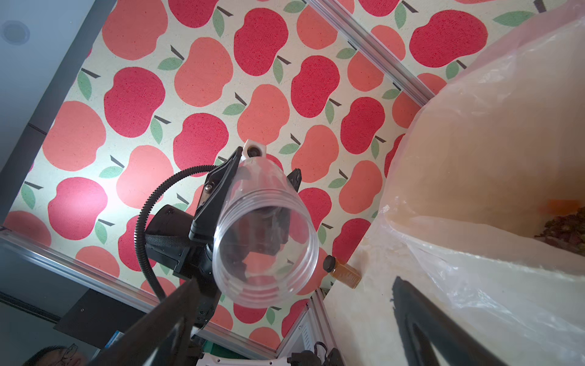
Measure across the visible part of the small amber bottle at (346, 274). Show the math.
True size: about 11.8 cm
Edge pixels: (323, 261), (359, 282)
Size in pixels = sqrt((359 - 323)^2 + (282 - 261)^2) = 42 px
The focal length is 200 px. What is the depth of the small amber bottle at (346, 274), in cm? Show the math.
Depth = focal length * true size / size in pixels = 200 * 11.8 / 42 = 56.2 cm
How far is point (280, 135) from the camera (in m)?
0.654
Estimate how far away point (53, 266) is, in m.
0.600
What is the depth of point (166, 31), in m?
0.568
